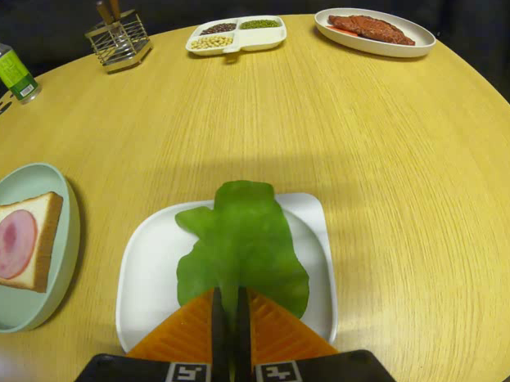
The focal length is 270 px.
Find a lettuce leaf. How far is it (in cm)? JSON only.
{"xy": [243, 254], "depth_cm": 15.7}
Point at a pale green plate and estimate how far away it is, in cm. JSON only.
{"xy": [24, 306], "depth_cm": 16.3}
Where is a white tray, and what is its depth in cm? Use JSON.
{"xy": [254, 40], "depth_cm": 35.1}
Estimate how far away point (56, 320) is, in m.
0.159
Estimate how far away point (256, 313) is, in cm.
11.2
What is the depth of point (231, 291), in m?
0.139
